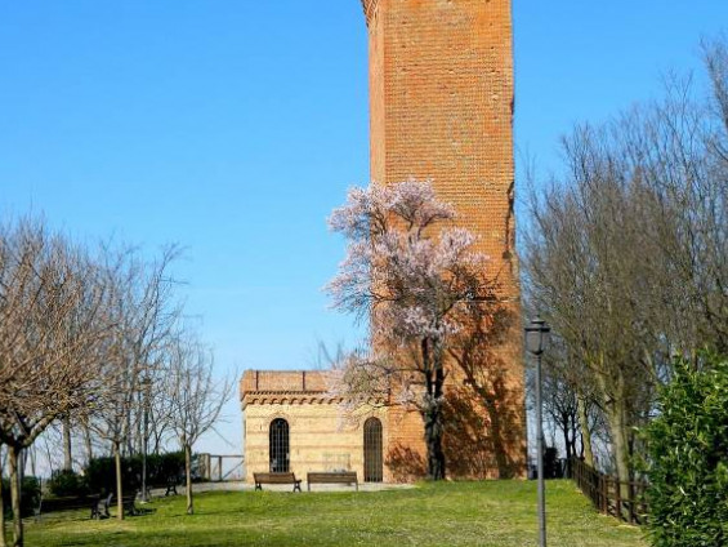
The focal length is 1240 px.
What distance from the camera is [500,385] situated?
43965 millimetres

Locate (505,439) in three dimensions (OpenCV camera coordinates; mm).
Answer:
(5004, 5841, 43734)

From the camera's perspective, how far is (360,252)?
144 feet

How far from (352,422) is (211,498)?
969 cm

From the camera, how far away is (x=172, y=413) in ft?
124

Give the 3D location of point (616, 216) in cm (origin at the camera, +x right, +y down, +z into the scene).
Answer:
(590, -134, 2880)

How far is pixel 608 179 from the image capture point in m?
29.8

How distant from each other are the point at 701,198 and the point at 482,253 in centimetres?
1885

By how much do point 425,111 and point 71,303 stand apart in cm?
2292

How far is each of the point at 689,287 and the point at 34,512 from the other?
20.2m

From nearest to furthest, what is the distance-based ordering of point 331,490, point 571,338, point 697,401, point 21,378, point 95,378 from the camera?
point 697,401 → point 21,378 → point 95,378 → point 571,338 → point 331,490

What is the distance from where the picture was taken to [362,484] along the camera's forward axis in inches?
1772

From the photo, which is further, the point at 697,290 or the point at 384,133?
the point at 384,133

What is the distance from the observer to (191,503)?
110 ft

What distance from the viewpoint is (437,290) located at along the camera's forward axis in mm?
42671

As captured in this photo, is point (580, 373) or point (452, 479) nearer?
point (580, 373)

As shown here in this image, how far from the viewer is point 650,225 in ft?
87.5

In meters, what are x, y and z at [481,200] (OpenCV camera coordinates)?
(4.26, -2.65, 44.79)

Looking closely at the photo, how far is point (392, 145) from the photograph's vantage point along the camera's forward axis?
44.4 m

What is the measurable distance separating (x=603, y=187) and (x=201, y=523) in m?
12.6

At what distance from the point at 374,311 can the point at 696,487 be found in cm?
3326

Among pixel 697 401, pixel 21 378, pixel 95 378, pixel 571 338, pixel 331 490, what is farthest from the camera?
pixel 331 490

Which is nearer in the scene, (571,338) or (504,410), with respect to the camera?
(571,338)
